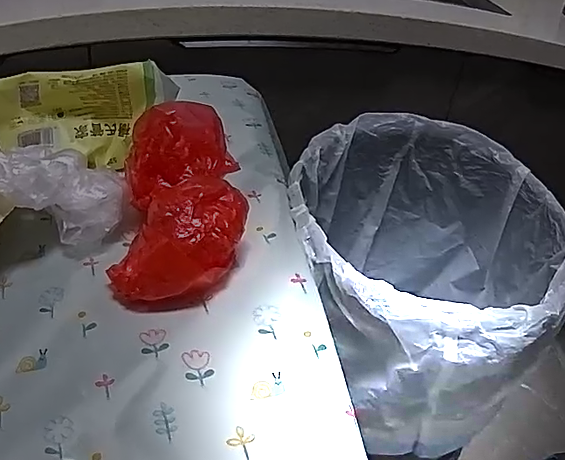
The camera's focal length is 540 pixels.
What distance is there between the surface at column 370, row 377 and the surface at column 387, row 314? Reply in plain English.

The actual distance between the surface at column 370, row 377 and the surface at column 387, row 314 is close to 2.5 inches.

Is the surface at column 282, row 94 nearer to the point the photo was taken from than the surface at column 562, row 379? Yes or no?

yes

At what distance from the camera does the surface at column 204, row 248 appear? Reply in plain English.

The range from the camera to the surface at column 204, row 248 is 12.2 inches.

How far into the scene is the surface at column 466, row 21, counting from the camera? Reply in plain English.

The surface at column 466, row 21 sits 27.2 inches from the camera.

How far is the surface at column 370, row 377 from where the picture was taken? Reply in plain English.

From the viewpoint of this photo, the surface at column 370, row 377 is 14.5 inches away.

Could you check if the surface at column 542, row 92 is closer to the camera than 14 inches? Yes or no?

no

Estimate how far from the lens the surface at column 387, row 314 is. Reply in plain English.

Along the camera's viewing axis, the surface at column 387, row 314 is 13.1 inches out.

